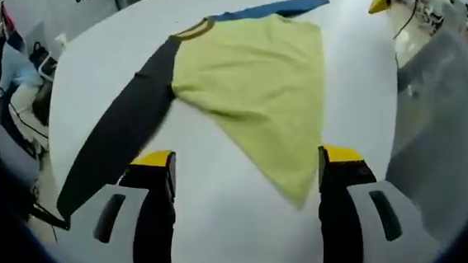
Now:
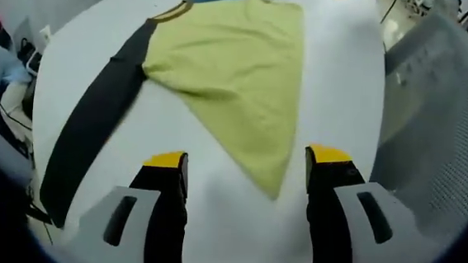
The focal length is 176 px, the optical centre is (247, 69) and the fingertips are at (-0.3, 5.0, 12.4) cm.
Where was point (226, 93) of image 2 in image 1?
[257, 115]
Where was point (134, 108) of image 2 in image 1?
[165, 125]
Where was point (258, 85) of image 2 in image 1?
[285, 107]
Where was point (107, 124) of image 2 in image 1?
[136, 140]
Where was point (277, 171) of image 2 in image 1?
[304, 185]
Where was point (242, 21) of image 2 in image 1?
[264, 42]
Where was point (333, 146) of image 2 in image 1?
[347, 147]
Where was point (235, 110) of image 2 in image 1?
[266, 131]
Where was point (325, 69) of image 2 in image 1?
[343, 89]
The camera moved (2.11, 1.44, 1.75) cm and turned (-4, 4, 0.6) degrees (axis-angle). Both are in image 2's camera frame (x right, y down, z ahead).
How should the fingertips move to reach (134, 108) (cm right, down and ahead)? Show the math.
Match in image 1: (165, 125)
Lens distortion: too large to triangulate
Depth by eye ≈ 19.4 cm
Right of the camera ≈ -15.0 cm
Down from the camera ≈ 5.1 cm
From the fingertips = (right, down, depth) − fingertips = (-15.0, 5.1, 19.4) − (-0.3, 5.0, 12.4) = (-14.7, 0.1, 7.0) cm
Would closing now pinch that exact spot? no
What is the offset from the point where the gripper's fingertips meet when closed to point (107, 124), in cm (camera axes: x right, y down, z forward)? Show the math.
Match in image 1: (136, 140)
Lens distortion: too large to triangulate
Depth by eye ≈ 17.0 cm
Right of the camera ≈ -18.7 cm
Down from the camera ≈ 7.4 cm
From the fingertips = (right, down, depth) − fingertips = (-18.7, 7.4, 17.0) − (-0.3, 5.0, 12.4) = (-18.4, 2.4, 4.6) cm
Would closing now pinch that exact spot? no
